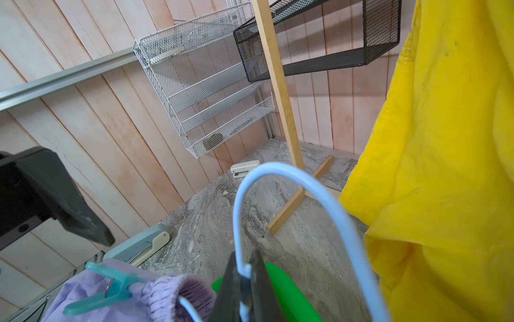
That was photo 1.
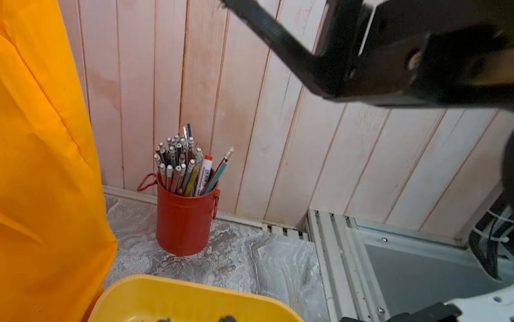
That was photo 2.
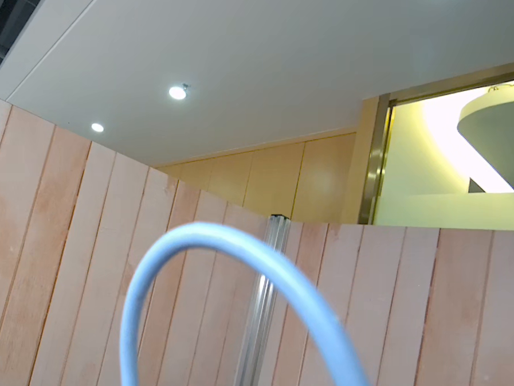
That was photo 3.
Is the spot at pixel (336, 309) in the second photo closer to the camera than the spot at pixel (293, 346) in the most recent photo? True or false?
True.

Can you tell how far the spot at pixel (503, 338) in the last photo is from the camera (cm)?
63.0 cm.

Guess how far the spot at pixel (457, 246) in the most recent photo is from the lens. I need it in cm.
70.9 cm.

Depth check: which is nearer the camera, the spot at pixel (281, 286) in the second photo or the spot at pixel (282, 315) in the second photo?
The spot at pixel (282, 315) in the second photo.

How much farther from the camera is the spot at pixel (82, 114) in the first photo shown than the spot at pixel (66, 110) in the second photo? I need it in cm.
25.4 cm.

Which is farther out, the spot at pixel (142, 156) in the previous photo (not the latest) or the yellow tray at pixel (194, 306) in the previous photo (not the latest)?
The spot at pixel (142, 156) in the previous photo (not the latest).

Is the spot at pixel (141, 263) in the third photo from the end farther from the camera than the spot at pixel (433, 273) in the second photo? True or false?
False.

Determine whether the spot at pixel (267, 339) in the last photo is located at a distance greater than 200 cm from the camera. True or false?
False.

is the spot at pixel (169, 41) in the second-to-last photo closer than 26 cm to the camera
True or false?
False.

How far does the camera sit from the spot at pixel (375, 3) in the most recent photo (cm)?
188.7 cm.

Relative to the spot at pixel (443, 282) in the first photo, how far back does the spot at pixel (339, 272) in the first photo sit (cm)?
12.2 cm.

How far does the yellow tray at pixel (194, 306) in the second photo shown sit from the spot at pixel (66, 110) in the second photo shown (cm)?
26.6 cm.

